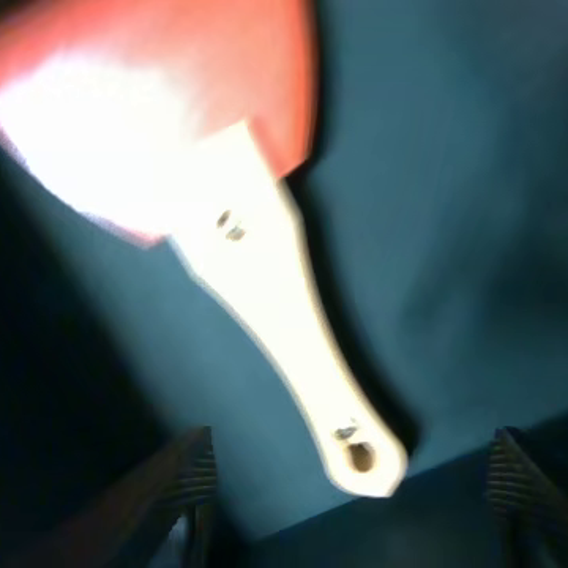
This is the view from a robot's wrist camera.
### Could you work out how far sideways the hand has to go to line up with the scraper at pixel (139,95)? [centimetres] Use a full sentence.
In the left-right direction, the scraper at pixel (139,95) is displaced from the claw by 5.4cm left.

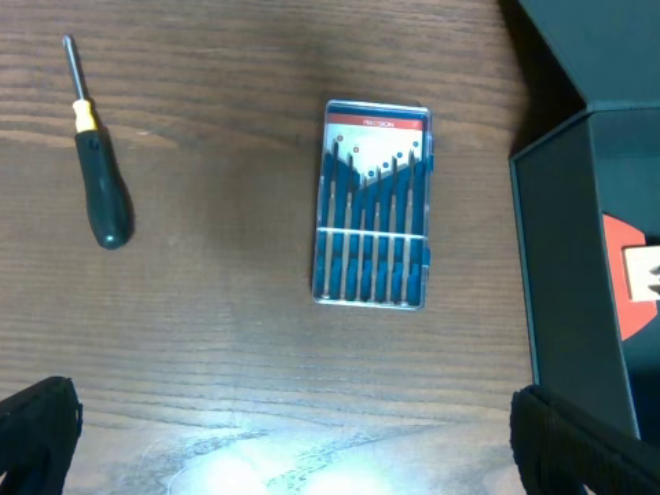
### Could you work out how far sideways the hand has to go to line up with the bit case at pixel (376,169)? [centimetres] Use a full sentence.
In the left-right direction, the bit case at pixel (376,169) is displaced from the claw by 5.1cm right.

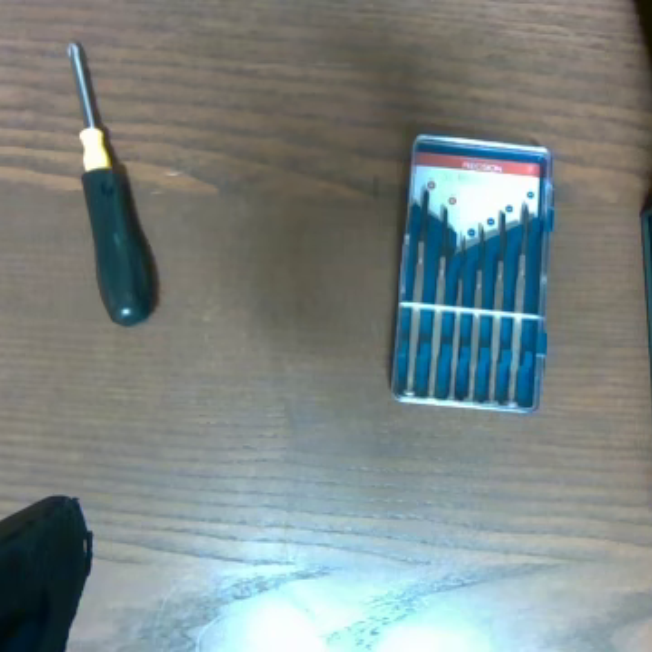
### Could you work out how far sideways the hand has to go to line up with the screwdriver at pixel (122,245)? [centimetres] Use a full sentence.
In the left-right direction, the screwdriver at pixel (122,245) is displaced from the claw by 11.9cm left.

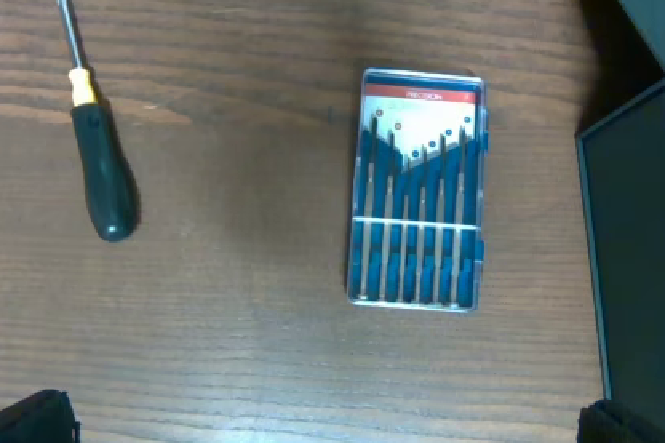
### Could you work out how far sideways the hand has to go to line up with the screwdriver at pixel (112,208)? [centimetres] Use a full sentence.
In the left-right direction, the screwdriver at pixel (112,208) is displaced from the claw by 11.4cm left.

